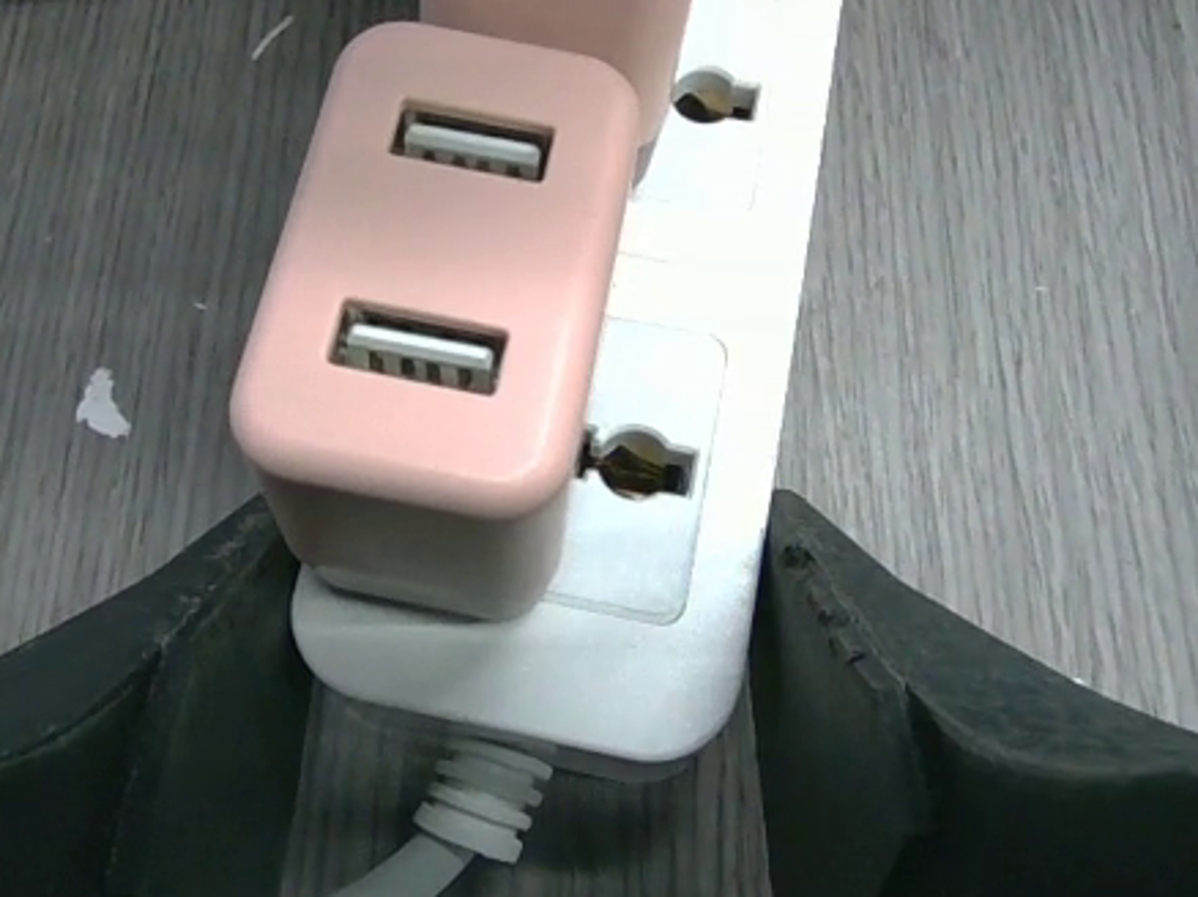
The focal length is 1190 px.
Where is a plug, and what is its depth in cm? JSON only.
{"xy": [411, 389], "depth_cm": 8.4}
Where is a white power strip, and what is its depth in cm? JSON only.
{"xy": [605, 679], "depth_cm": 11.9}
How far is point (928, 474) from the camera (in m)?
0.163
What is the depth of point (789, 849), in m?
0.115
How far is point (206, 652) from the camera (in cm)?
9.8
